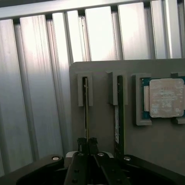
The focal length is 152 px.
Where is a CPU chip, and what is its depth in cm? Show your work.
Location: (165, 98)
Edges: (167, 78), (167, 117)
Apparent size = 117 − 78 = 39 px
Physical size ≈ 4.3 cm
Depth = focal length × physical size / apparent size = 152 × 4.3 / 39 = 16.8 cm
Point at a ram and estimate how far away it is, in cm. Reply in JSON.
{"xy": [85, 107], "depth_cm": 16.1}
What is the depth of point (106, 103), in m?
0.18
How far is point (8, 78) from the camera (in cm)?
18.8
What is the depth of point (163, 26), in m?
0.18
